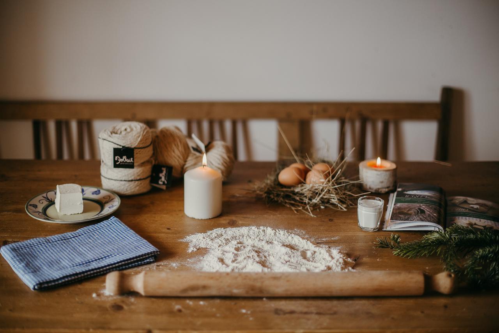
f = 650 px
Estimate depth: the white ceramic plate located at (91,206). (Unit: centimeters)
It's about 116.0 centimetres away.
Would you say the surface at (124,131) lies more than 300 centimetres from where the camera is? True or false?
false
Range to the pile of flour located at (264,252) (centimeters)?
That's 101.2 centimetres.
